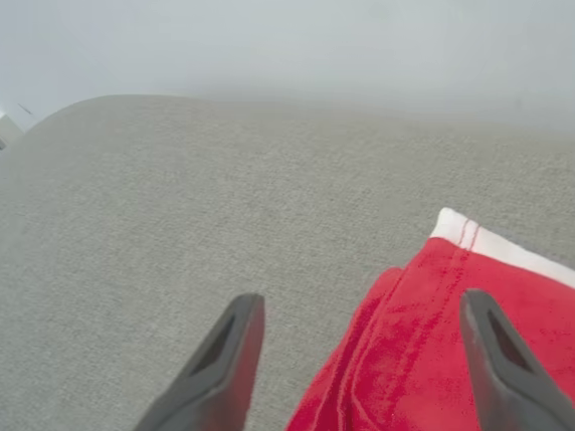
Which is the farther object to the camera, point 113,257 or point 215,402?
point 113,257

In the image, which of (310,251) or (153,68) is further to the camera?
(153,68)

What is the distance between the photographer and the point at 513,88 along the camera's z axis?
0.443m

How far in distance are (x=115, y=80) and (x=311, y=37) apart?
36.3 cm

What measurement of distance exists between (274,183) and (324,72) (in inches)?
9.42

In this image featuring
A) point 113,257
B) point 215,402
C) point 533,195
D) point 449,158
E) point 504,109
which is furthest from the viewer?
point 504,109

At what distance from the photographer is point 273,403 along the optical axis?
22.7 centimetres

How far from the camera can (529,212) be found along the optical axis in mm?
254

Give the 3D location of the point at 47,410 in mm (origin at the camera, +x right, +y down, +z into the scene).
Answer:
(-138, 113, 294)

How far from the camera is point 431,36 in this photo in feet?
1.501

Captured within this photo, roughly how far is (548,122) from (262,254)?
0.313 meters

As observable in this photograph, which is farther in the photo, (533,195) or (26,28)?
(26,28)

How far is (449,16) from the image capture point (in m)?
0.435

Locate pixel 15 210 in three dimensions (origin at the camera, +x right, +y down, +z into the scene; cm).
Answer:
(-24.9, -0.1, 50.8)

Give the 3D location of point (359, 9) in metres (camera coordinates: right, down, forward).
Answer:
(0.069, -0.191, 0.483)

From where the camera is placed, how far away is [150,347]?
29.2 cm

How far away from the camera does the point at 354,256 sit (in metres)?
0.278

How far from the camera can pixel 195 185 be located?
404 millimetres

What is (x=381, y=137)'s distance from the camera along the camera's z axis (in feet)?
1.195

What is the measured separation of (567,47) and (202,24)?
393 millimetres

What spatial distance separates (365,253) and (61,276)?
9.22 inches

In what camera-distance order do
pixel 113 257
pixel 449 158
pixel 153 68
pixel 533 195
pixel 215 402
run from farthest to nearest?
1. pixel 153 68
2. pixel 113 257
3. pixel 449 158
4. pixel 533 195
5. pixel 215 402

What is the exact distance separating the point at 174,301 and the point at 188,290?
0.035 ft
